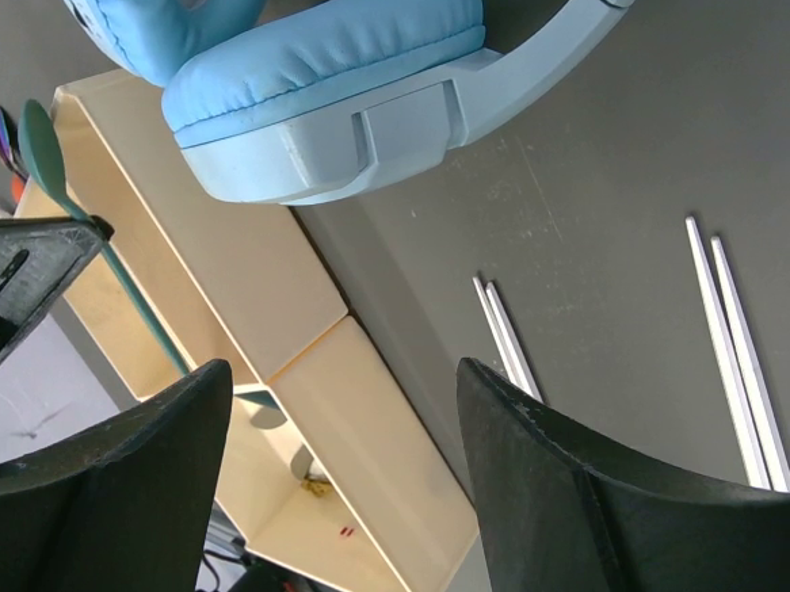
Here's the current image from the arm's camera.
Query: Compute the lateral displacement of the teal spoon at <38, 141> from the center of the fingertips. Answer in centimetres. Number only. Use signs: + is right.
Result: -13.6
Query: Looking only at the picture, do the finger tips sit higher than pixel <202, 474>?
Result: Yes
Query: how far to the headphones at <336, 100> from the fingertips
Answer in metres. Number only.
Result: 0.071
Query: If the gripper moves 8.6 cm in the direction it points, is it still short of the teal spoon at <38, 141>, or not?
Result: Yes
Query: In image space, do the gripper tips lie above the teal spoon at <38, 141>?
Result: No
